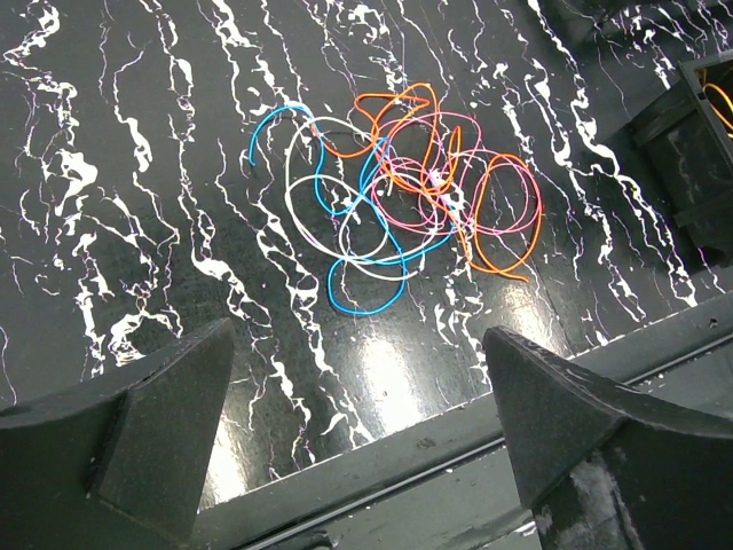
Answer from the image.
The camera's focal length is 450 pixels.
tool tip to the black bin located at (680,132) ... 415 millimetres
